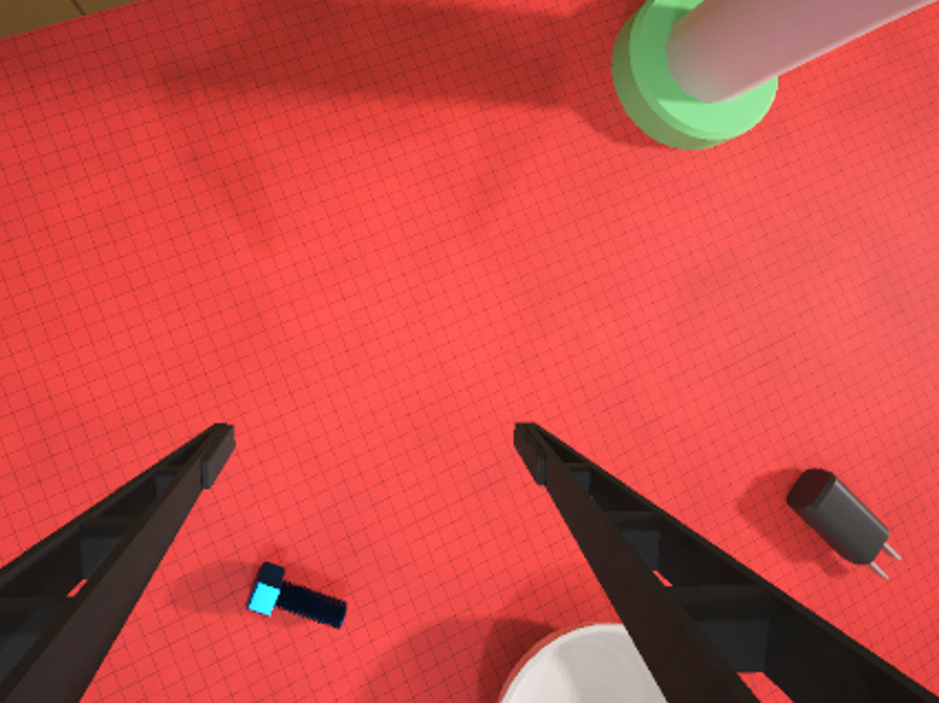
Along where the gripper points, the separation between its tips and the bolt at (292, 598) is 7 cm.
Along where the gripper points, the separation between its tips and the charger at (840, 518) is 10 cm.
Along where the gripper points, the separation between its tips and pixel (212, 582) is 8 cm.
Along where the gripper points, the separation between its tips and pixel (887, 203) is 16 cm.
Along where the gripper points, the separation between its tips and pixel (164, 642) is 7 cm.
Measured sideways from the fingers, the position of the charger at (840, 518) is 24 cm right.
